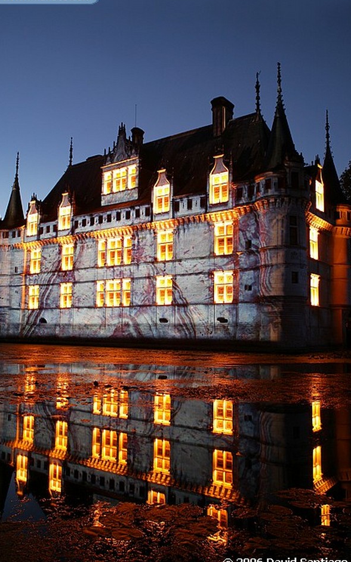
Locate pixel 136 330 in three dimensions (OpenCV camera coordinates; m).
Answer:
(-2.93, 3.73, 34.81)

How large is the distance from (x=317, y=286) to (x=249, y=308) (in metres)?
6.02

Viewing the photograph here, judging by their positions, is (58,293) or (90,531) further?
(58,293)

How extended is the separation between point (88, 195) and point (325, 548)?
4188cm

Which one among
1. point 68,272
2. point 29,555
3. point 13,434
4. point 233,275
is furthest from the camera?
point 68,272

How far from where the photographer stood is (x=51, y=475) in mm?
4192

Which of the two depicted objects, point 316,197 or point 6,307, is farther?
point 6,307

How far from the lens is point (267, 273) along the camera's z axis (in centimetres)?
2853

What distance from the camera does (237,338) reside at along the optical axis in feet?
97.9

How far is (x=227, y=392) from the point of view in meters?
9.35

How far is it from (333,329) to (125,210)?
1807cm

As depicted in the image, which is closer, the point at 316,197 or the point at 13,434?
the point at 13,434

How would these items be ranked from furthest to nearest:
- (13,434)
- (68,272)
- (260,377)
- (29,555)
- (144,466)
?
(68,272), (260,377), (13,434), (144,466), (29,555)

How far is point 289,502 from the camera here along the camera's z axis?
3581mm

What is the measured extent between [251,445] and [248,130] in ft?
106

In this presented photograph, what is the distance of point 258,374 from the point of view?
13.4 metres

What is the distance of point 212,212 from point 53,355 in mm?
14914

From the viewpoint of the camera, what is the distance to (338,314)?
3439cm

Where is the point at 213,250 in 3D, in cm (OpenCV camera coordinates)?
(257, -205, 3156)

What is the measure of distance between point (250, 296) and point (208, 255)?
14.0 feet

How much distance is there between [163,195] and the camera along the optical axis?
34.4 meters

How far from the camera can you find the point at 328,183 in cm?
3711

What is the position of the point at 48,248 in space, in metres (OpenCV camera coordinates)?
(-11.52, -2.96, 42.12)
